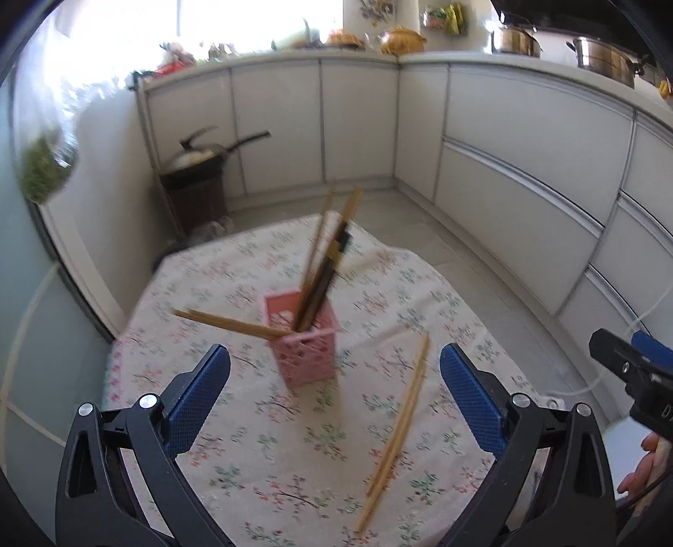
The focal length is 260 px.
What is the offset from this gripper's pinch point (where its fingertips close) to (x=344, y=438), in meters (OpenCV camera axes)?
(0.010, 0.151, 0.124)

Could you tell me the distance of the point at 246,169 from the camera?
1.114m

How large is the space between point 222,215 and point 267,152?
370 mm

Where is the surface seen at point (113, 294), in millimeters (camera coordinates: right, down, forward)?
(-614, 53, 516)

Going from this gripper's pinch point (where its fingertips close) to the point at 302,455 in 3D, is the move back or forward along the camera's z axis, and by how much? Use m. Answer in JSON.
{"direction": "forward", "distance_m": 0.107}

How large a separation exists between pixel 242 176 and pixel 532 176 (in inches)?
46.74

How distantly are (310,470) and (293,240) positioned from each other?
0.432 metres

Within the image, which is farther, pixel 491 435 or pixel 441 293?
pixel 441 293

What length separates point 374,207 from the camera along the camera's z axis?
1264 mm

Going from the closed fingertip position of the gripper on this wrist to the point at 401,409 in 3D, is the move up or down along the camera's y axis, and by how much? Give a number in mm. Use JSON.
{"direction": "down", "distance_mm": 127}

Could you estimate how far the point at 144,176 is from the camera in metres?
0.770

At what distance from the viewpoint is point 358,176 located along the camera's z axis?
1328 millimetres

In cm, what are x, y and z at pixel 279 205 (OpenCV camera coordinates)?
(-29.2, -36.2, 128.6)

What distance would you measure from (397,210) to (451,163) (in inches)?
15.82

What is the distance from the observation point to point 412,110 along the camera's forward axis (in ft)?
3.322

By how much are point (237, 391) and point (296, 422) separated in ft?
0.293

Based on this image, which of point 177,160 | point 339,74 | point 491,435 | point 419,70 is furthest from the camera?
point 339,74

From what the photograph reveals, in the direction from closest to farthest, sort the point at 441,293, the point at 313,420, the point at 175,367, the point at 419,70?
the point at 313,420 < the point at 175,367 < the point at 441,293 < the point at 419,70

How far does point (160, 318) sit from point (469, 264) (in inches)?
38.86

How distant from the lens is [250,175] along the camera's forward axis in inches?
44.90

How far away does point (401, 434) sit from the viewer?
250mm

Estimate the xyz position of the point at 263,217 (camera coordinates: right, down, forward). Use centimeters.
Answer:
(-34.9, -27.8, 119.0)

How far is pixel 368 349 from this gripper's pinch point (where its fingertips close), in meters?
0.232

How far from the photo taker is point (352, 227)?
59.2cm

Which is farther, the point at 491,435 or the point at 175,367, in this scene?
the point at 175,367

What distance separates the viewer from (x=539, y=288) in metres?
0.625
